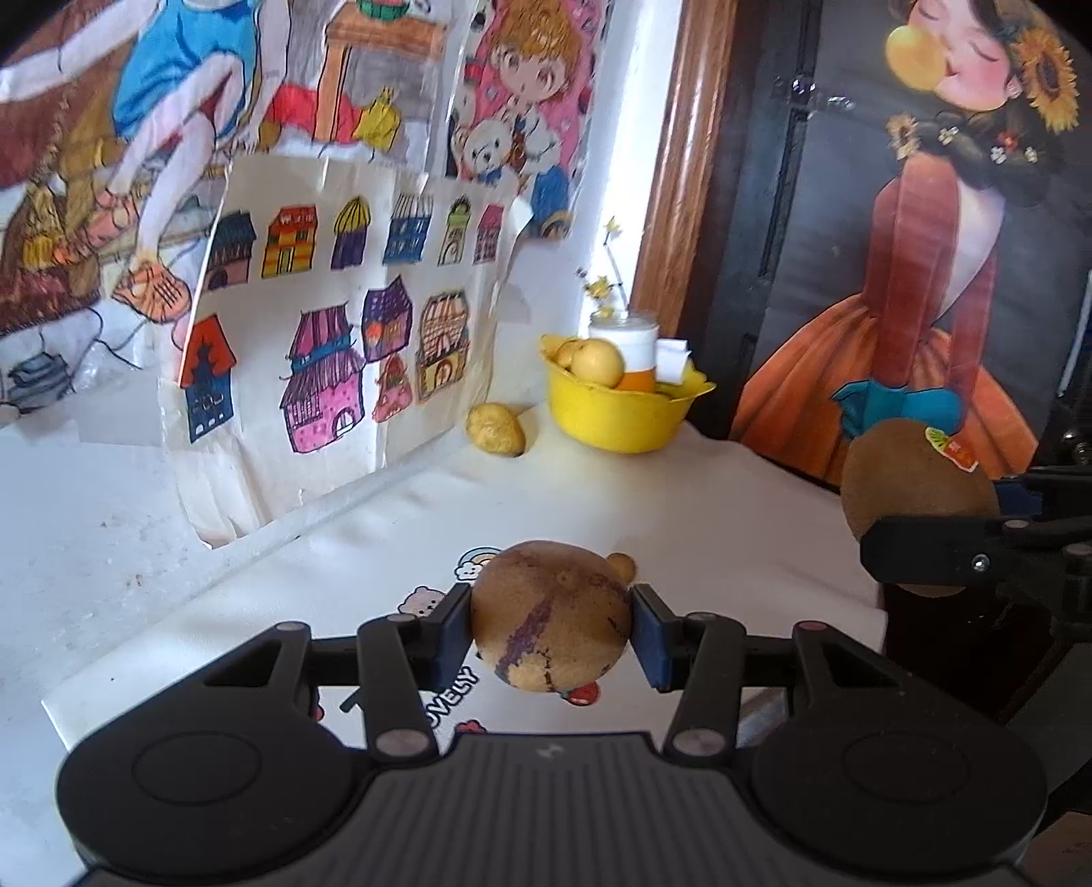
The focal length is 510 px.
Going straight from the small round fruit @ [600, 364] to the yellow bowl @ [612, 420] covers 3 in.
Side to side, the width of the small round fruit @ [600, 364] is about 2 in.
In this image, the depth of the small round fruit @ [600, 364] is roughly 21 in.
